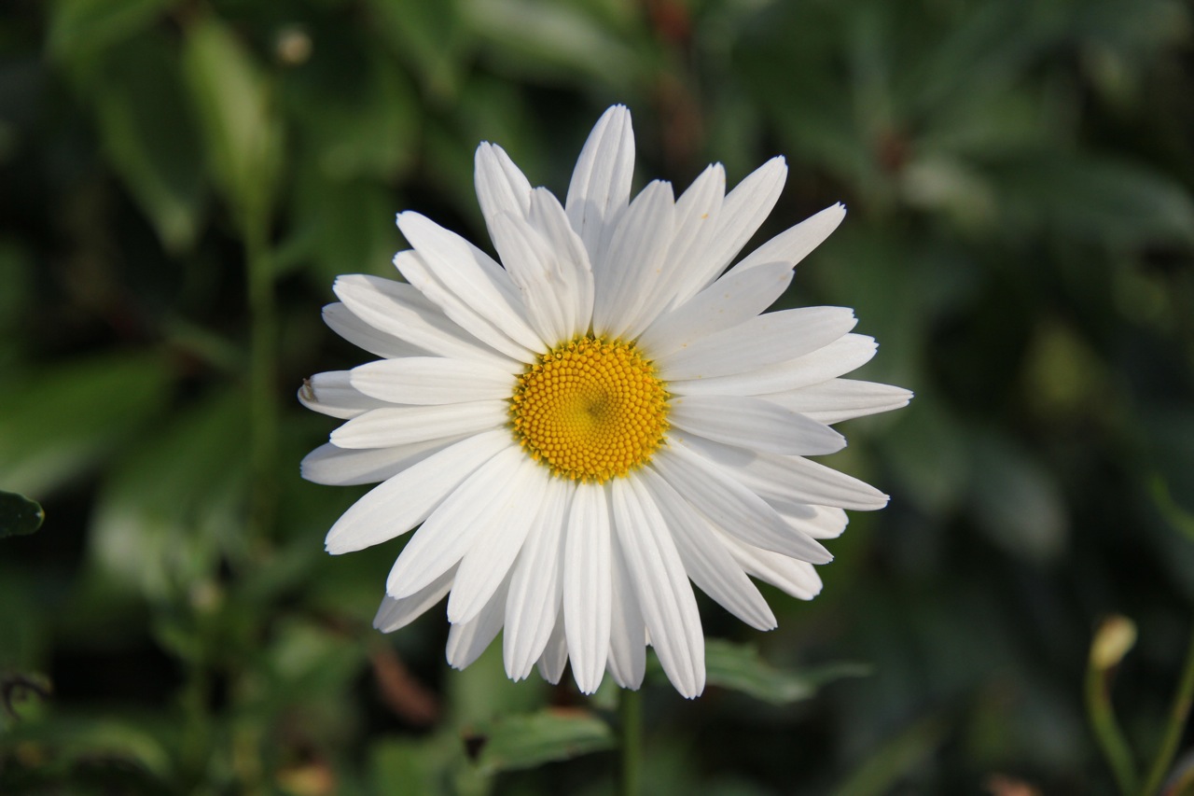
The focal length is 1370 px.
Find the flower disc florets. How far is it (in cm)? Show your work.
Pixel: (590, 409)
Edges: (510, 413), (666, 405)
Size in the image = √((666 - 510)² + (413 - 405)²) = 156 px
Actual size ≈ 2.0 cm
Distance from the camera = focal length × actual size / size in the image = 1370 × 2.0 / 156 = 17.6 cm
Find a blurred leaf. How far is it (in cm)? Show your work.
Pixel: (152, 136)
Edges: (128, 46), (183, 249)
Size in the image = √((183 - 128)² + (249 - 46)²) = 210 px
Actual size ≈ 4.0 cm
Distance from the camera = focal length × actual size / size in the image = 1370 × 4.0 / 210 = 26.1 cm
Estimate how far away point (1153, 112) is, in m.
0.35
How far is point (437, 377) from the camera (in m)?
0.16
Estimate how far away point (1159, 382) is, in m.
0.34
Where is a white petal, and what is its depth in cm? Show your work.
Pixel: (659, 586)
Edges: (623, 478), (695, 696)
Size in the image = √((695 - 623)² + (696 - 478)²) = 230 px
Actual size ≈ 2.8 cm
Distance from the camera = focal length × actual size / size in the image = 1370 × 2.8 / 230 = 16.7 cm
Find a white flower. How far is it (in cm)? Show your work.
Pixel: (596, 417)
Edges: (328, 537), (849, 312)
Size in the image = √((849 - 328)² + (537 - 312)²) = 568 px
Actual size ≈ 6.8 cm
Distance from the camera = focal length × actual size / size in the image = 1370 × 6.8 / 568 = 16.4 cm
